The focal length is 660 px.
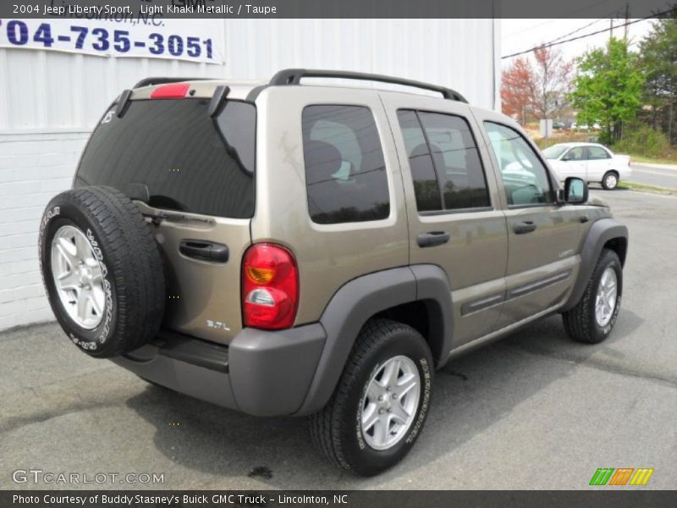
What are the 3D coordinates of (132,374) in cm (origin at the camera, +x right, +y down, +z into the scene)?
(-143, 84, 459)

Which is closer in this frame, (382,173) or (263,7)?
(382,173)

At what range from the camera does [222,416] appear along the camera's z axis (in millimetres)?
3965

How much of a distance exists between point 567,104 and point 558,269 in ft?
158

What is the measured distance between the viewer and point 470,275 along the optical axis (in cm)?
377

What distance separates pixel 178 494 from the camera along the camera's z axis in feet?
10.3

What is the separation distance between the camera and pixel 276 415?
289cm

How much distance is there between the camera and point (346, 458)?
313cm

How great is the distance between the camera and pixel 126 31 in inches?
239

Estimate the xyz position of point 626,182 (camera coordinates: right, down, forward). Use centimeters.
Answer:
(1056, -262, 2423)

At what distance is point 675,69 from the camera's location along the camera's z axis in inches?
1703

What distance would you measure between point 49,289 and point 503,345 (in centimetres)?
351

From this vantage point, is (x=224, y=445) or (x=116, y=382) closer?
(x=224, y=445)

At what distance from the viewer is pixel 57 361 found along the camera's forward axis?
4.95m

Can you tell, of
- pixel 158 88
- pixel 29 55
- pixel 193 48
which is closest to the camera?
pixel 158 88

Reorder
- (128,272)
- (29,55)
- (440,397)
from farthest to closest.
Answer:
1. (29,55)
2. (440,397)
3. (128,272)

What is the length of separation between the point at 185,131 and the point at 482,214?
1.77 m

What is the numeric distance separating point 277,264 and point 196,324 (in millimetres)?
553

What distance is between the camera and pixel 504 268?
4.07 meters

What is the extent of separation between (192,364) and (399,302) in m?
1.03

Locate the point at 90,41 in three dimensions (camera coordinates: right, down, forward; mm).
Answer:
(-2193, -1879, 5840)

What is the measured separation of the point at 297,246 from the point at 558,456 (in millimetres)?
1877

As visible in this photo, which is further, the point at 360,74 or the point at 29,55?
the point at 29,55
